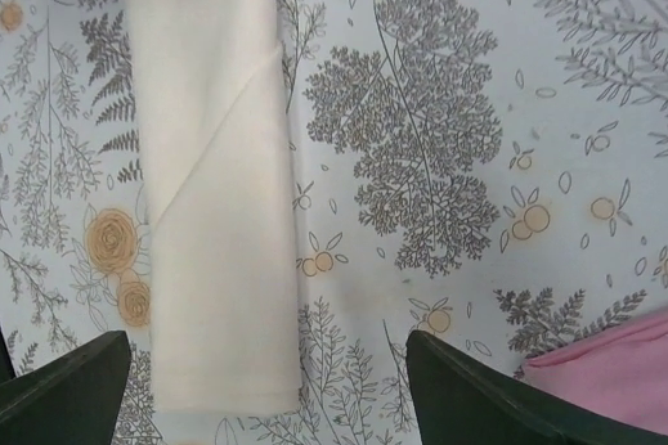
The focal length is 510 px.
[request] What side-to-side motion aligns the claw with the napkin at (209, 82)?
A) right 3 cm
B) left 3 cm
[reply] B
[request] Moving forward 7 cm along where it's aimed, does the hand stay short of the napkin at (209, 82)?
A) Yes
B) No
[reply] A
